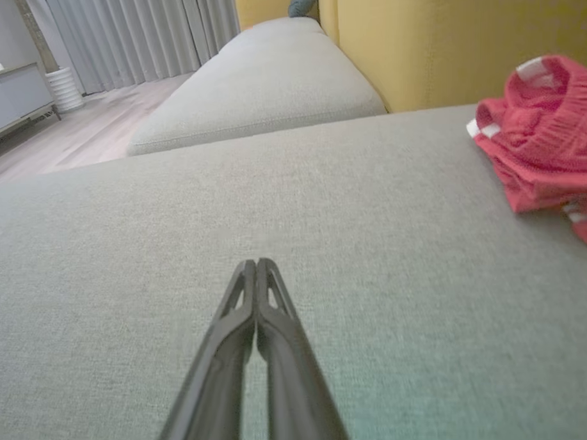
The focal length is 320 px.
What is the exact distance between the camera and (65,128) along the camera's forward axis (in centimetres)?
237.5

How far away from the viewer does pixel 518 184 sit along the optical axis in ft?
0.73

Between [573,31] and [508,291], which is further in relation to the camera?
[573,31]

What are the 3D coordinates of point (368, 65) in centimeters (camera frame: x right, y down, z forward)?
(17.8, -37.3, 81.8)

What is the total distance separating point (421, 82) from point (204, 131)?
1.281 ft

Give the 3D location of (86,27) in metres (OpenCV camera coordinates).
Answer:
(-2.232, -2.099, 3.261)

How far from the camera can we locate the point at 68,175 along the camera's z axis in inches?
16.41

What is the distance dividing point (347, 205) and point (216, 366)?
201mm

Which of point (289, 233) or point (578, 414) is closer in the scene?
point (578, 414)

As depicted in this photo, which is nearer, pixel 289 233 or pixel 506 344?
pixel 506 344

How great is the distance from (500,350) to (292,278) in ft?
0.36

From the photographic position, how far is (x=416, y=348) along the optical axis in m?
0.16

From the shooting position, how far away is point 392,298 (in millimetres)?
181

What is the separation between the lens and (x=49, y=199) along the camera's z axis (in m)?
0.35

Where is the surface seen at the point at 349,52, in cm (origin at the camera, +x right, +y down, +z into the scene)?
(17.9, -54.5, 109.3)

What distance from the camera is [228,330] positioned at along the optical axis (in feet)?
0.24

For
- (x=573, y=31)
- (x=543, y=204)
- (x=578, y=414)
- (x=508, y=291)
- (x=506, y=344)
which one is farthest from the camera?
(x=573, y=31)

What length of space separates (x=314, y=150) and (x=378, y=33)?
1.704ft

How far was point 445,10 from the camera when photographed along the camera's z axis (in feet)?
1.58

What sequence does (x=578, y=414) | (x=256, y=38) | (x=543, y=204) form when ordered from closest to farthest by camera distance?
1. (x=578, y=414)
2. (x=543, y=204)
3. (x=256, y=38)

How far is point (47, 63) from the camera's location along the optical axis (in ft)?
9.23

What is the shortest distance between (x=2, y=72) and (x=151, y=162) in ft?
9.19

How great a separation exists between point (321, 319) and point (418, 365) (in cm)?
5.1
